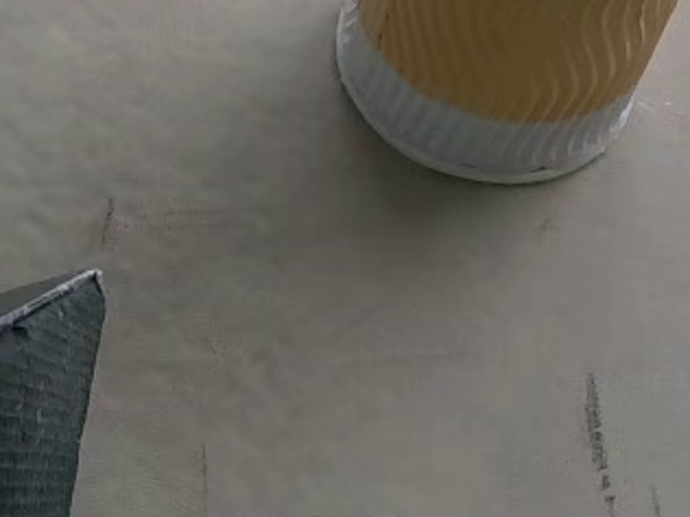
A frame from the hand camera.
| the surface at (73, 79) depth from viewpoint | 17.8 centimetres |
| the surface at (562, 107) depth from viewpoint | 17.0 centimetres |
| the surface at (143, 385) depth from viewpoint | 14.9 centimetres |
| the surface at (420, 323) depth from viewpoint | 16.0 centimetres |
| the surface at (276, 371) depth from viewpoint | 15.3 centimetres |
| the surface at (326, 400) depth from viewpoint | 15.2 centimetres |
